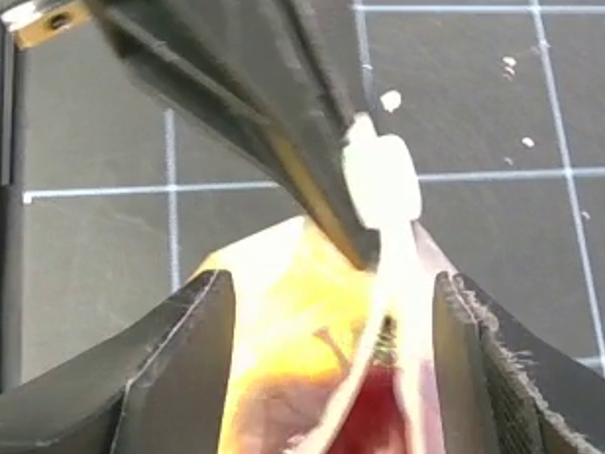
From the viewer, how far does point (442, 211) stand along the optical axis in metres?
0.406

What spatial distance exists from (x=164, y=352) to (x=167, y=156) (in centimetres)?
29.9

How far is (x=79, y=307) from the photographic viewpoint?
0.374 meters

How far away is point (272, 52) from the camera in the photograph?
5.72 inches

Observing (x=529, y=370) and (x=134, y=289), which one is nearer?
(x=529, y=370)

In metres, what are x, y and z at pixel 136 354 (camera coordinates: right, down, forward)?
(-0.023, 0.018, 0.108)

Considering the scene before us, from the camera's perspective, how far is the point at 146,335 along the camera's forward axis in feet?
0.389

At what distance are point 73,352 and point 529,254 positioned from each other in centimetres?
23.5

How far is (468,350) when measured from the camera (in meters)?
0.117

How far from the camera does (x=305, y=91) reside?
0.151 metres

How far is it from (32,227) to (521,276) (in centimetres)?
24.9

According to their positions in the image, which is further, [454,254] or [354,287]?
[454,254]

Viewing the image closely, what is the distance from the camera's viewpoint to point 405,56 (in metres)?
0.429

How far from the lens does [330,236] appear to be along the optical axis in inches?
6.79

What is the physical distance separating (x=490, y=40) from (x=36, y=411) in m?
0.398

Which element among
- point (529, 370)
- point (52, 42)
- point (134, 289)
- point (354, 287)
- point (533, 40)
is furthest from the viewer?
point (533, 40)

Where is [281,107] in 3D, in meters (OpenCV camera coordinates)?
(-0.004, -0.023, 0.150)

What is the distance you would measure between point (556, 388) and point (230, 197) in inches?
12.41

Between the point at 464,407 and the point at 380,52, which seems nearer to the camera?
the point at 464,407

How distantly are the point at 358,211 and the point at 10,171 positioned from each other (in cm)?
27.7

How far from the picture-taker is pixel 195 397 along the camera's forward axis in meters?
0.122

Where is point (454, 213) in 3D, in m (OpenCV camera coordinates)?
(0.081, -0.007, 0.406)

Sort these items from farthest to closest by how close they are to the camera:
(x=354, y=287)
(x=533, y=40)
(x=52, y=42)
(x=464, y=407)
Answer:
(x=533, y=40), (x=52, y=42), (x=354, y=287), (x=464, y=407)
